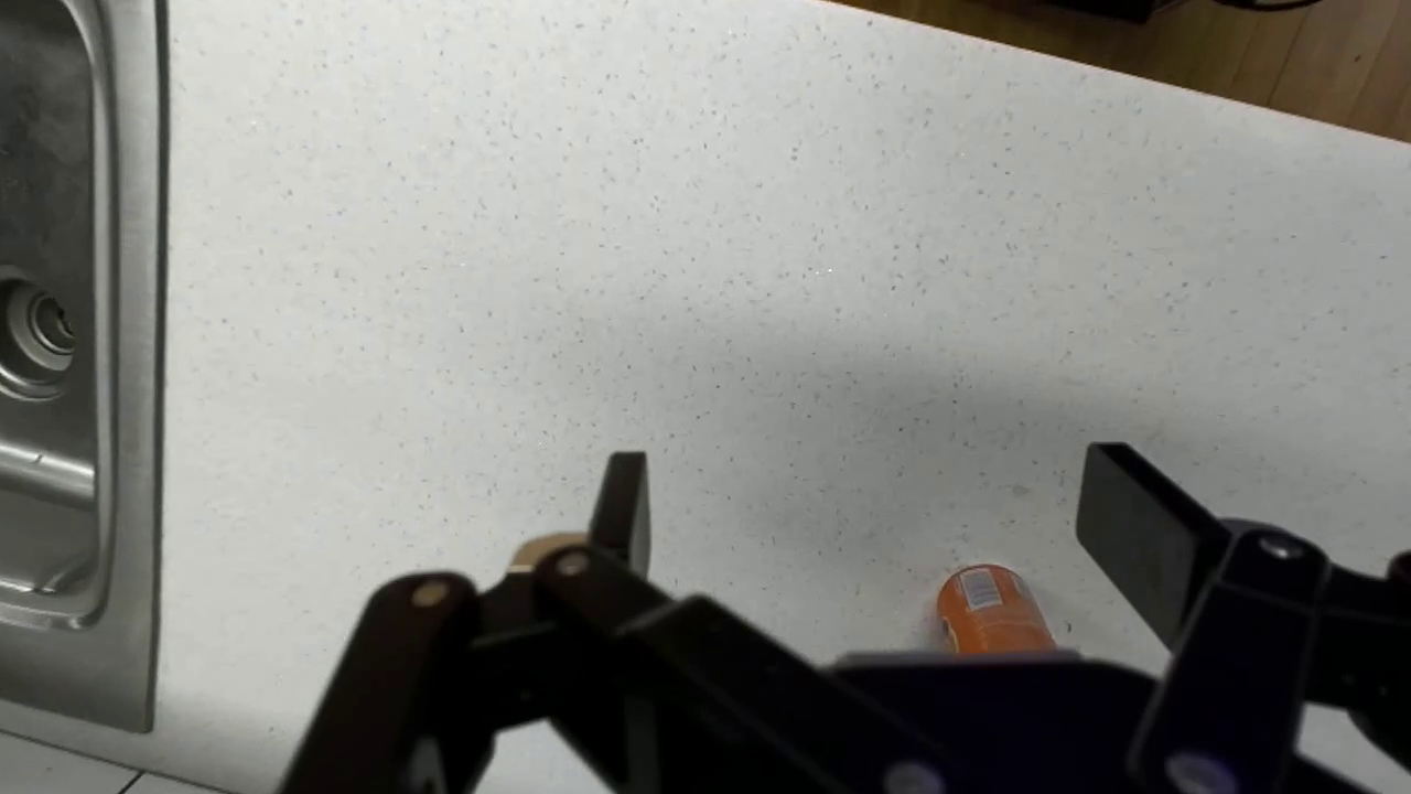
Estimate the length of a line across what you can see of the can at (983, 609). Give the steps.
True size ~ 5.8 cm
Edges: (936, 610), (1038, 608)
Size in the image = sqrt((1038 - 936)**2 + (610 - 608)**2) = 102 px
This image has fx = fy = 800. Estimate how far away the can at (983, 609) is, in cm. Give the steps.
Depth = focal length * true size / size in the image = 800 * 5.8 / 102 = 45.5 cm
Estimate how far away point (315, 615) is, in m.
0.56
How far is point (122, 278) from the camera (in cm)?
49.6
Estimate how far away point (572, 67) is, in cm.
43.3
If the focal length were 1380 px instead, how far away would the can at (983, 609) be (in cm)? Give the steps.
Depth = focal length * true size / size in the image = 1380 * 5.8 / 102 = 78.5 cm
